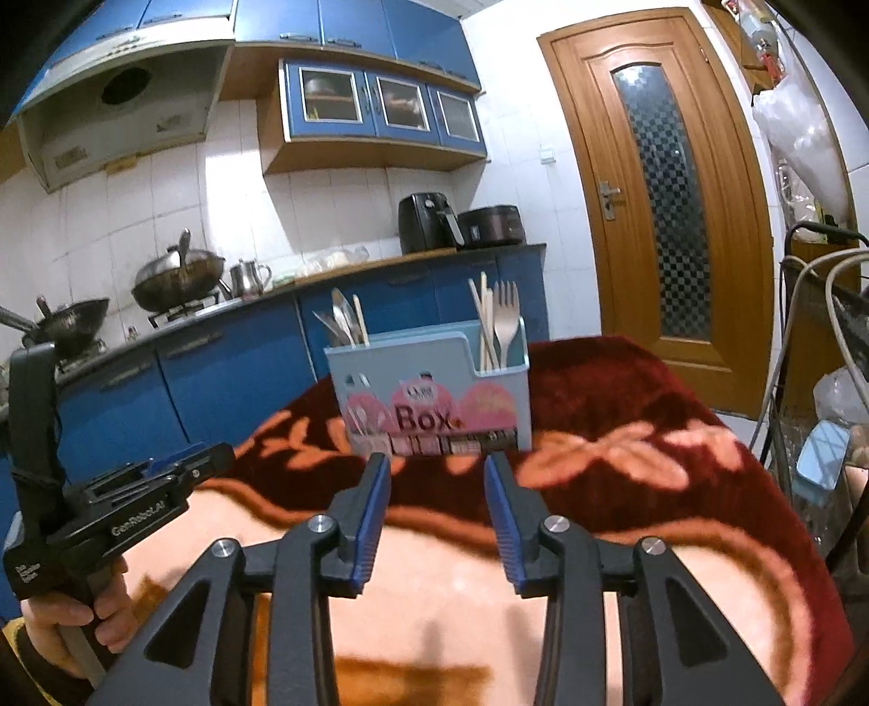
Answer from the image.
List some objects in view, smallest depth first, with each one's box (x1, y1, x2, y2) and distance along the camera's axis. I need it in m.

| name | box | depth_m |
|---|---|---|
| light blue utensil box | [325, 318, 531, 457] | 0.292 |
| fork | [494, 281, 520, 368] | 0.313 |
| wok with lid | [132, 229, 225, 313] | 0.650 |
| metal kettle | [230, 260, 272, 298] | 1.006 |
| white plastic bag | [297, 245, 370, 277] | 1.055 |
| black air fryer | [398, 192, 464, 255] | 1.262 |
| black rice cooker | [457, 205, 526, 248] | 1.402 |

